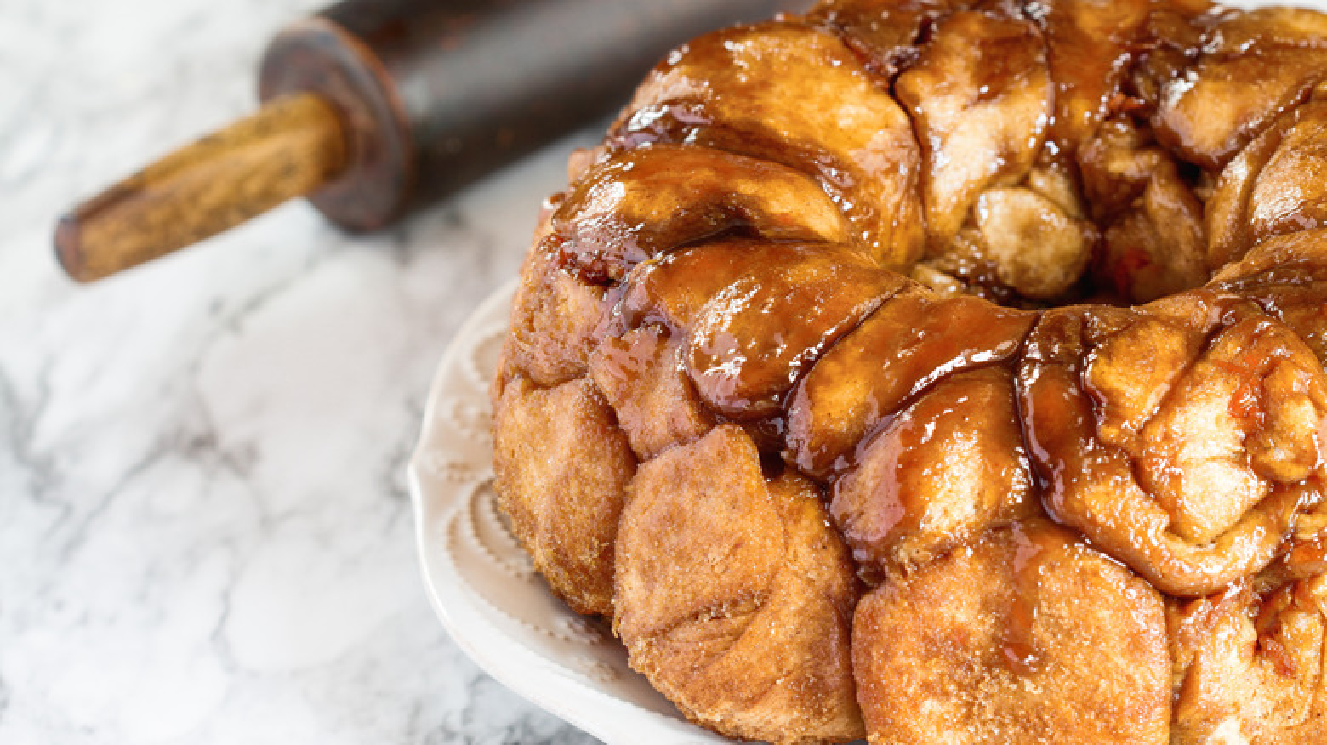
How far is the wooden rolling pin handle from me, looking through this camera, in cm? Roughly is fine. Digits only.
65

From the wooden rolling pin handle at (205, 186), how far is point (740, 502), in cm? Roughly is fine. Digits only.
28

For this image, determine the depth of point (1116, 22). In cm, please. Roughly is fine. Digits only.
51

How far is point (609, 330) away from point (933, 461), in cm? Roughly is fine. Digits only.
8

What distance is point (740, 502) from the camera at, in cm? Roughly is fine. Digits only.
42

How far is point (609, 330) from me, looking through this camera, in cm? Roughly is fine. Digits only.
45

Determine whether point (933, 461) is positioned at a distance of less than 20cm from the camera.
nope

